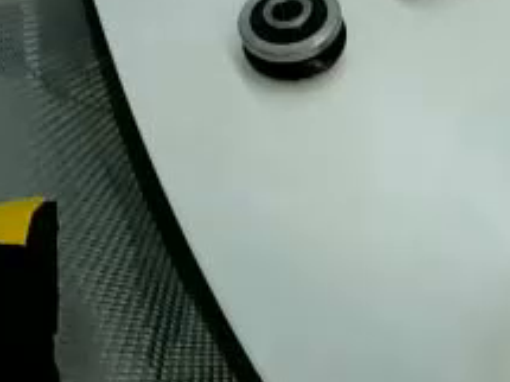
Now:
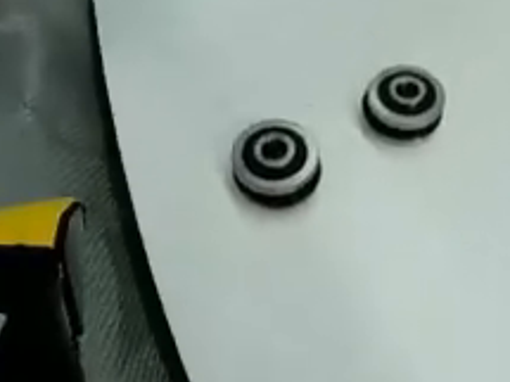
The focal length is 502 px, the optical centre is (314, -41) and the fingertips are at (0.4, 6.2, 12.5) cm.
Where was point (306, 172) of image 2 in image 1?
[326, 32]
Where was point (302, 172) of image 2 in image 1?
[322, 32]
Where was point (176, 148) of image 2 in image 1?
[176, 32]
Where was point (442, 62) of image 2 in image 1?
out of view
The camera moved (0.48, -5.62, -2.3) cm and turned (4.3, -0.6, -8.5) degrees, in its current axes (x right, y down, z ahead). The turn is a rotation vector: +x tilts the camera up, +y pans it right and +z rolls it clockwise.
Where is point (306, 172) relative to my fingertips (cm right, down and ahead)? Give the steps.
Match in image 1: (326, 32)
Lens distortion: too large to triangulate
Depth by eye: about 21.7 cm
Right of the camera: about -0.4 cm
Down from the camera: about 9.8 cm
Offset = (right, down, depth) - fingertips = (-0.4, 9.8, 21.7) - (0.4, 6.2, 12.5) = (-0.8, 3.6, 9.2) cm
If I closed now, would that point be between the fingertips? no
